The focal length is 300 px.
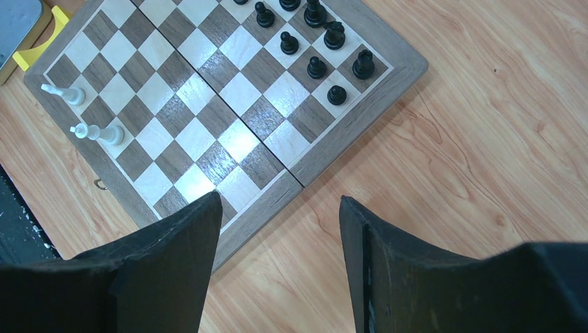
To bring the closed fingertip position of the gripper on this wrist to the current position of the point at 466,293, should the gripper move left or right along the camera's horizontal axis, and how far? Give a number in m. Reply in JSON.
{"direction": "right", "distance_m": 0.034}

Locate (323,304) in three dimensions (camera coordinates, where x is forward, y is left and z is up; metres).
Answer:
(0.273, -0.030, -0.128)

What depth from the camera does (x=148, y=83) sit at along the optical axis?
0.931ft

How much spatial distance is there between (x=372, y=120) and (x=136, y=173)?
22.4 cm

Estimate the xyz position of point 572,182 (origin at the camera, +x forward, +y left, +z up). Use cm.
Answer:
(23.9, -22.8, -1.5)

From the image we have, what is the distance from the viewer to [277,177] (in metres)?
0.26

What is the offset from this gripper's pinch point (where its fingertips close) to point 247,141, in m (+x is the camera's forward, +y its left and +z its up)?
(0.114, 0.033, 0.039)

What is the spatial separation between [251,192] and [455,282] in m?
0.22

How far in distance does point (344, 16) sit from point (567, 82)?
7.46 inches

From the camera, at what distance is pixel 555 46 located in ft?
0.80

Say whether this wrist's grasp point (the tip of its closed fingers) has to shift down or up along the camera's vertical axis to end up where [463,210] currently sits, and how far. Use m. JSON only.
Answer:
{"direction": "down", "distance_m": 0.021}

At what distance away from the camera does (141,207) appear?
282mm

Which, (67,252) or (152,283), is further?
(67,252)

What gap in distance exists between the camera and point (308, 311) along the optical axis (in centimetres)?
27.5

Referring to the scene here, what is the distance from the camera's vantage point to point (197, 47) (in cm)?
27.5

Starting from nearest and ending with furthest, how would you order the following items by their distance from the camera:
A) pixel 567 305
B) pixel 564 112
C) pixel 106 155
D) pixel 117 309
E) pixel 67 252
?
1. pixel 567 305
2. pixel 117 309
3. pixel 564 112
4. pixel 106 155
5. pixel 67 252

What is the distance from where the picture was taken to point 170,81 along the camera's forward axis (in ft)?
0.92

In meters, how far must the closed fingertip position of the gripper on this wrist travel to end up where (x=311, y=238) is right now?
0.14

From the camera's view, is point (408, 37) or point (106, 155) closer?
point (408, 37)

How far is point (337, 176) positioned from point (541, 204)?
0.552 ft

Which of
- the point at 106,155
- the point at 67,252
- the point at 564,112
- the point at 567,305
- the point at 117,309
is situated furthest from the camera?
the point at 67,252

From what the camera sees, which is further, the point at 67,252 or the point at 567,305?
the point at 67,252

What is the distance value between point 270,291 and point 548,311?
275 millimetres

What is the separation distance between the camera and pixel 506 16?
25.1cm

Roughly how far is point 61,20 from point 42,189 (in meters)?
0.18

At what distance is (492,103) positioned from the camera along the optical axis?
0.823ft

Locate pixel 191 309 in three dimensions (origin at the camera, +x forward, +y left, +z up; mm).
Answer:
(106, 36, -52)
